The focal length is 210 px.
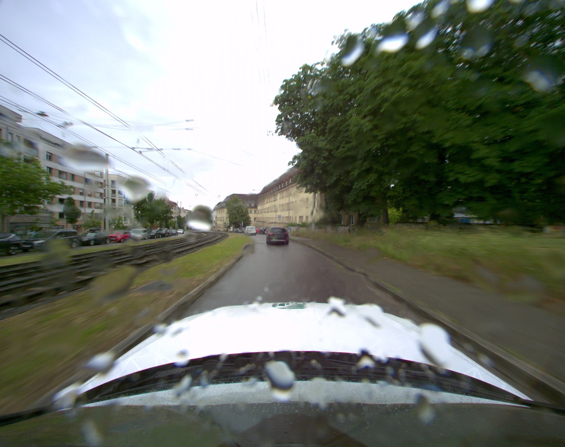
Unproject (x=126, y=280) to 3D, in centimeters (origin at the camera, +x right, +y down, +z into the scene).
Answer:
(-437, 156, 579)

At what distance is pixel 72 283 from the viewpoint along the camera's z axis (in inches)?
262

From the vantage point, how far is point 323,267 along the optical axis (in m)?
7.69

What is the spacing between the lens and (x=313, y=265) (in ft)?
26.7

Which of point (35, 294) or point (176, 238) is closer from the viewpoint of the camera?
point (35, 294)

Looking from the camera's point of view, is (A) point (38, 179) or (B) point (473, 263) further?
(A) point (38, 179)

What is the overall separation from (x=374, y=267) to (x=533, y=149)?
9.52m

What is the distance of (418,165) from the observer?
38.5 ft

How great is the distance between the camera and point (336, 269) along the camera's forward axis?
286 inches

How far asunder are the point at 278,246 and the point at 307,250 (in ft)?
12.2

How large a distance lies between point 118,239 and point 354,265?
101 ft

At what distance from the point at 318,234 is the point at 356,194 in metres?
10.3

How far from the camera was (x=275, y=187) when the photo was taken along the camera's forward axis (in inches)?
3123

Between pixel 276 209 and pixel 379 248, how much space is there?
64.4m

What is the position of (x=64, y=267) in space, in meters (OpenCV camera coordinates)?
(-9.30, 1.86, 8.87)

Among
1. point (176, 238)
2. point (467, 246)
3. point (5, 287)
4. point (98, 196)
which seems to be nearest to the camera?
point (467, 246)

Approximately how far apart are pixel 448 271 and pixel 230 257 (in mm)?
7878

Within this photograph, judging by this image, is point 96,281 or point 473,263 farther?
point 96,281

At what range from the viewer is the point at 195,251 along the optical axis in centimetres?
1298

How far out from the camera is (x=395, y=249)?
30.4ft

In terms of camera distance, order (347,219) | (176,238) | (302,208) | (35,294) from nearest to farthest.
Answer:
(35,294) < (176,238) < (347,219) < (302,208)

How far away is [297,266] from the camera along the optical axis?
25.9ft

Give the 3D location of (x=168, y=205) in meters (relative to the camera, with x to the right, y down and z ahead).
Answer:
(-29.47, -4.06, 52.63)
